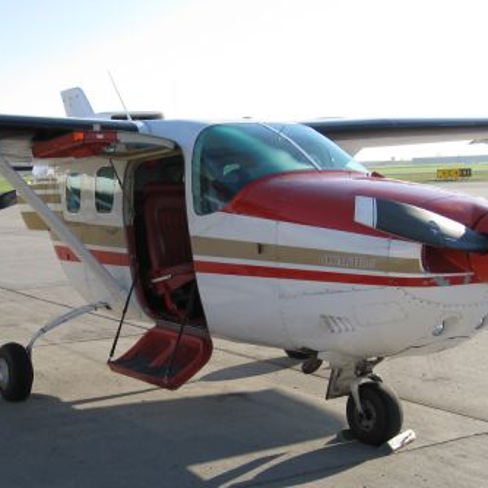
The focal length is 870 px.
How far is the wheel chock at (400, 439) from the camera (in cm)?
589.8
